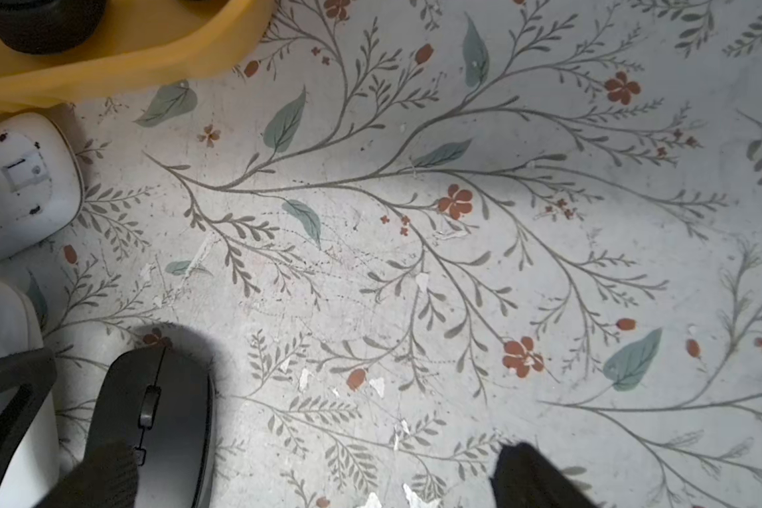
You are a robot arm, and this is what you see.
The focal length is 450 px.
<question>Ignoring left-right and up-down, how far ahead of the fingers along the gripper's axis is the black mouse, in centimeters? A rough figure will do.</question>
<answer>7 cm.</answer>
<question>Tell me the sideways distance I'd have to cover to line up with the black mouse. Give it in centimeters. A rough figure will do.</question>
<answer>8 cm left.</answer>
